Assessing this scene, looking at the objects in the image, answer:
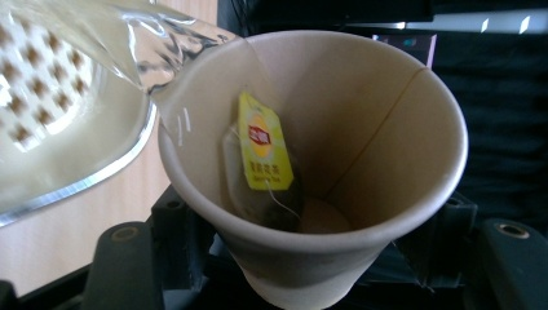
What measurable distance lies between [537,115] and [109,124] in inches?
97.81

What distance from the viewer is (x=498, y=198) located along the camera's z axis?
2003mm

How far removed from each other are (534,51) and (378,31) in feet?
3.380

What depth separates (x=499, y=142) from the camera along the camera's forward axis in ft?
6.277

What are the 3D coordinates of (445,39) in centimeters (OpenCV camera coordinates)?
(111.9, -75.3, 181.6)

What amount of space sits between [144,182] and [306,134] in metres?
0.255

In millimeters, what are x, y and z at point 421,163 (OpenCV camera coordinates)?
(41, 2, 78)

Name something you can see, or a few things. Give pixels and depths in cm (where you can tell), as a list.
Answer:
- yellow-tagged tea bag (261,169)
- brown paper cup (310,160): 14.7 cm

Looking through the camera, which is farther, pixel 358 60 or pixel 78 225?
pixel 78 225

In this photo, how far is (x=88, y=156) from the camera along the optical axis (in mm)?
128

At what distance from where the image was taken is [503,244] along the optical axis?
2.37 inches

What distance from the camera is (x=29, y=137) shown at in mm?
115

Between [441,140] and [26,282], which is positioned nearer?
[441,140]

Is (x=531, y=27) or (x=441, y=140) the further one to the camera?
(x=531, y=27)

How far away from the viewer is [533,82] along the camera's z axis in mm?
1788

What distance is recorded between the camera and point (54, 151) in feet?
0.401

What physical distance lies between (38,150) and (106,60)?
0.168ft

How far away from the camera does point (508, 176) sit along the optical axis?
6.409 ft
